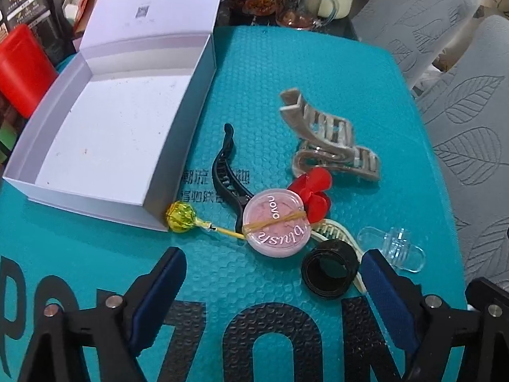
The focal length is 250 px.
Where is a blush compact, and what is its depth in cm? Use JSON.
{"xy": [277, 228], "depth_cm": 18.1}
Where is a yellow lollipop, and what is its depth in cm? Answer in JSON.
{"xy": [182, 217], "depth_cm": 18.9}
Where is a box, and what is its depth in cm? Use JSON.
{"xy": [104, 147], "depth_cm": 23.7}
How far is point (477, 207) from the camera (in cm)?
26.6
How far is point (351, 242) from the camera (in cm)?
19.2
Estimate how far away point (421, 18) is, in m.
0.429
